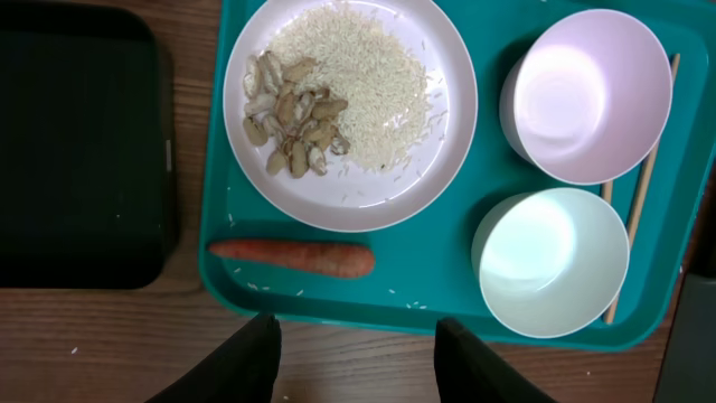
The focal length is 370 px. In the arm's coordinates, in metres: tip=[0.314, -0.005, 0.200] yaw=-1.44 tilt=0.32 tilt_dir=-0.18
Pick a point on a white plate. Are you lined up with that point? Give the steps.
White plate: pixel (359, 202)
Going straight down, the gripper lands at: (333, 206)
Offset right in the image ≈ 0.020 m
Offset up in the image ≈ 0.002 m
Image right, in the arm's axes = (cos(yaw), sin(yaw)) = (cos(-1.44), sin(-1.44)) = (0.130, -0.991)
Image up, in the arm's axes = (-sin(yaw), cos(yaw)) = (0.991, 0.130)
Move = offset right * image right + offset up * image up = 0.020 * (0.130, -0.991) + 0.002 * (0.991, 0.130) = (0.005, -0.020) m
Target = tip + move = (0.314, -0.005) + (0.005, -0.020) = (0.319, -0.025) m
Length of the move = sqrt(0.005^2 + (-0.020)^2) = 0.021 m
Lined up (within 0.02 m)? 0.021 >= 0.02, so no
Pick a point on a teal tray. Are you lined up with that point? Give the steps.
Teal tray: pixel (421, 247)
Going straight down, the gripper lands at: (333, 206)
Offset right in the image ≈ 0.074 m
Offset up in the image ≈ -0.038 m
Image right, in the arm's axes = (cos(yaw), sin(yaw)) = (cos(-1.44), sin(-1.44)) = (0.130, -0.991)
Image up, in the arm's axes = (-sin(yaw), cos(yaw)) = (0.991, 0.130)
Move = offset right * image right + offset up * image up = 0.074 * (0.130, -0.991) + (-0.038) * (0.991, 0.130) = (-0.028, -0.078) m
Target = tip + move = (0.314, -0.005) + (-0.028, -0.078) = (0.286, -0.083) m
Length of the move = sqrt((-0.028)^2 + (-0.078)^2) = 0.083 m
Lined up (within 0.02 m)? 0.083 >= 0.02, so no
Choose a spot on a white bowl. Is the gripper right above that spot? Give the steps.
White bowl: pixel (550, 242)
Going straight down, the gripper lands at: (333, 206)
Offset right in the image ≈ 0.190 m
Offset up in the image ≈ -0.035 m
Image right, in the arm's axes = (cos(yaw), sin(yaw)) = (cos(-1.44), sin(-1.44)) = (0.130, -0.991)
Image up, in the arm's axes = (-sin(yaw), cos(yaw)) = (0.991, 0.130)
Move = offset right * image right + offset up * image up = 0.190 * (0.130, -0.991) + (-0.035) * (0.991, 0.130) = (-0.010, -0.193) m
Target = tip + move = (0.314, -0.005) + (-0.010, -0.193) = (0.304, -0.198) m
Length of the move = sqrt((-0.010)^2 + (-0.193)^2) = 0.193 m
Lined up (within 0.02 m)? 0.193 >= 0.02, so no
